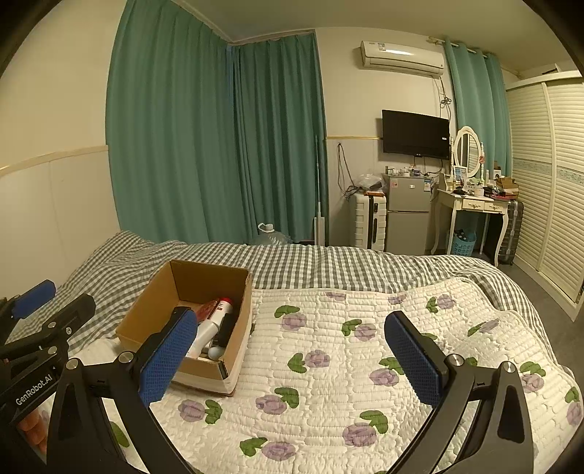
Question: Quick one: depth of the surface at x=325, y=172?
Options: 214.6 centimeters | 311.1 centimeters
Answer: 214.6 centimeters

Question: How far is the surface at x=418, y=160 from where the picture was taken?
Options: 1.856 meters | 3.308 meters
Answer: 1.856 meters

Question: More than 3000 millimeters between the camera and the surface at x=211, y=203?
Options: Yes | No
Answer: No

